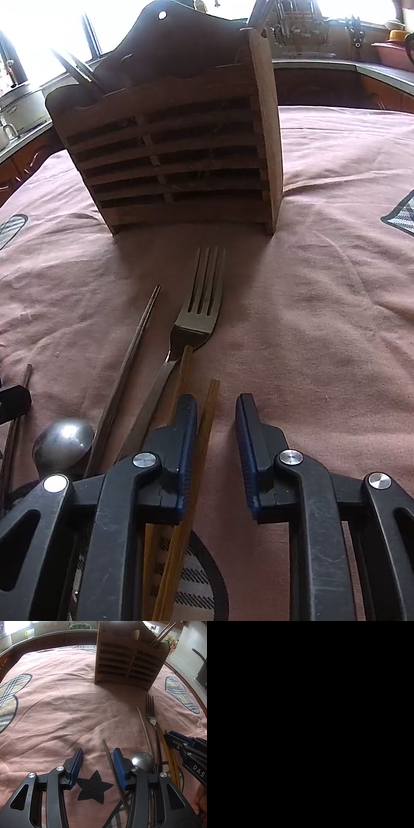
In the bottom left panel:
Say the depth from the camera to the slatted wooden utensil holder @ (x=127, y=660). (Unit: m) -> approximately 0.158 m
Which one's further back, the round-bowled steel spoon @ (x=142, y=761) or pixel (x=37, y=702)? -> pixel (x=37, y=702)
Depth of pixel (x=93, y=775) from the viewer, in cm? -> approximately 10.7 cm
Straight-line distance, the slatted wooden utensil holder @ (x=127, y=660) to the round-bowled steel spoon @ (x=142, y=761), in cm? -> approximately 17.7 cm
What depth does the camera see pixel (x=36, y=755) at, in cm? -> approximately 10.1 cm
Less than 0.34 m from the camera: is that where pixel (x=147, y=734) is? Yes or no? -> yes
